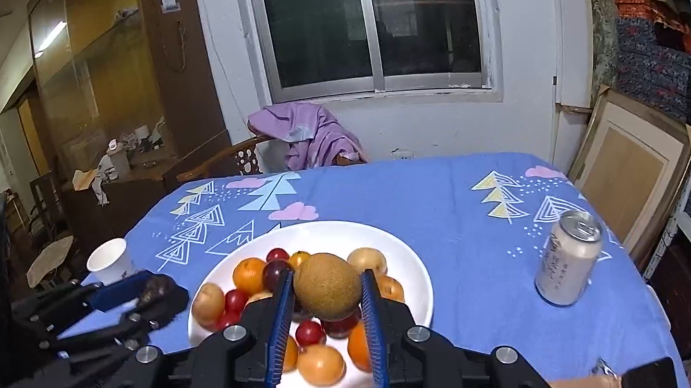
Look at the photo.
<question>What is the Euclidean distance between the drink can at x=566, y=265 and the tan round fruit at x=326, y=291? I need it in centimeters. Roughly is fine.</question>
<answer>That's roughly 25 centimeters.</answer>
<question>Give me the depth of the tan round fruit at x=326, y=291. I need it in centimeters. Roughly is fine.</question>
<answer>Close to 11 centimeters.</answer>
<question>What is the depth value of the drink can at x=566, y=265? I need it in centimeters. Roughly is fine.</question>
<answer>The depth is 21 centimeters.</answer>
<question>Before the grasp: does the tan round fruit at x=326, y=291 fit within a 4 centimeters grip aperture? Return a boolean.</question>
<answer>true</answer>
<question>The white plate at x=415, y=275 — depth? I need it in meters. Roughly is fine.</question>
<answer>About 0.29 meters.</answer>
